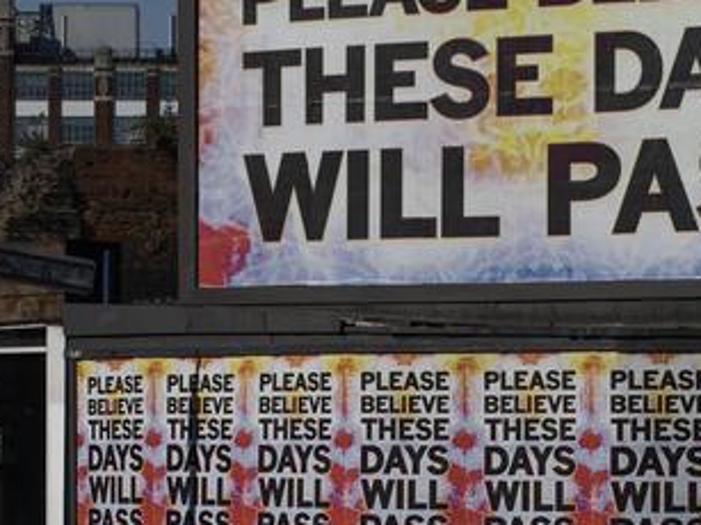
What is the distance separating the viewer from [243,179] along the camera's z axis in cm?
2179

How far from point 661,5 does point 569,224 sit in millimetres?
2116

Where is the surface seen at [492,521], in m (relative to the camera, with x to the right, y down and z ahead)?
(1.26, 2.30, 20.09)

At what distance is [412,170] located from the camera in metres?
21.1

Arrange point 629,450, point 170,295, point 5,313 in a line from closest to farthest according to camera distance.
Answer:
point 629,450
point 5,313
point 170,295

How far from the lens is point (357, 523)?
2056 centimetres

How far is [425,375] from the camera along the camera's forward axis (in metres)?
20.4

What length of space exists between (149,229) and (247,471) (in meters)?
18.8

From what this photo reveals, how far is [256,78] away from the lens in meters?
21.7

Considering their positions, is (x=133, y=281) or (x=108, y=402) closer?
(x=108, y=402)

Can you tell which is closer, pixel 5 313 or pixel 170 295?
pixel 5 313

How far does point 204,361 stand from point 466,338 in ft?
8.67

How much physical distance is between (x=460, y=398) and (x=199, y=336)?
268 centimetres

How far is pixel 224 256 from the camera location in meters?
21.9

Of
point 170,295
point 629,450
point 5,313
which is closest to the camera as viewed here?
point 629,450

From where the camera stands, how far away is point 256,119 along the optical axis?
21.7 m

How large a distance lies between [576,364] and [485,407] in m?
0.93

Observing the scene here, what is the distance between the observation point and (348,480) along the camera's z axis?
20.6m

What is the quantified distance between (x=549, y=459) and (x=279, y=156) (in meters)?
4.05

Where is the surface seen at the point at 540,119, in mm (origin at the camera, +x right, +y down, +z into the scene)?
(1726, -1299, 20761)

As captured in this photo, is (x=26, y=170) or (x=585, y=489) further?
(x=26, y=170)

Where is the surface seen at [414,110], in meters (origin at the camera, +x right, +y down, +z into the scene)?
(0.59, -1.41, 21.11)

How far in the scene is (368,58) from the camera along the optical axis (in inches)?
839
